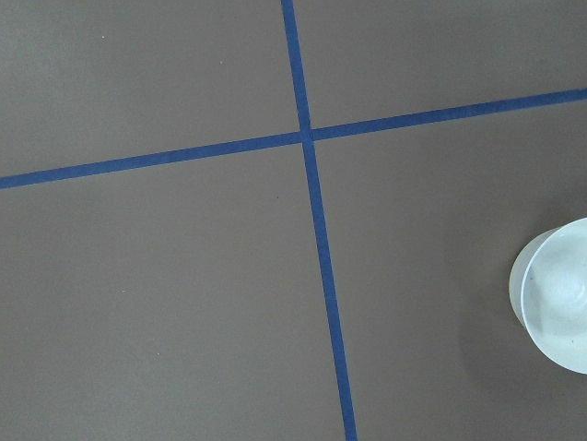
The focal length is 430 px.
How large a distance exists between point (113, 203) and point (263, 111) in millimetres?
155

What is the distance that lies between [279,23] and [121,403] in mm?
363

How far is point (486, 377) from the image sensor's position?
0.373 metres

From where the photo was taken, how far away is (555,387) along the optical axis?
1.218ft

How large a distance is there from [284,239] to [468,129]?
0.185 metres

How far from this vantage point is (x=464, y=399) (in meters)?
0.374

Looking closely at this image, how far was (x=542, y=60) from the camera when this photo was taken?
1.197 ft

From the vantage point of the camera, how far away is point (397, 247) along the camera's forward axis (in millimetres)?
372

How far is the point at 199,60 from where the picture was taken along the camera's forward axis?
1.224 feet

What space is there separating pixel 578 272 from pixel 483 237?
0.279 ft

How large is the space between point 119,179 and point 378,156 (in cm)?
22.8

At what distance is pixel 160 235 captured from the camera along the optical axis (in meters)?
0.378

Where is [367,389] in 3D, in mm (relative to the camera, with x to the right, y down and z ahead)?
(65, 149, 376)

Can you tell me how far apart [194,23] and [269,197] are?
0.540 ft

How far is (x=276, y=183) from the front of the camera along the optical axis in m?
0.374

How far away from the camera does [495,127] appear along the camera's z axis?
1.207 feet

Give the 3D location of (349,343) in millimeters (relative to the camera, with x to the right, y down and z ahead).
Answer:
(49, 108, 375)

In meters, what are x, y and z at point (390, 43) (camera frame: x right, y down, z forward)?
(0.083, -0.152, 0.368)
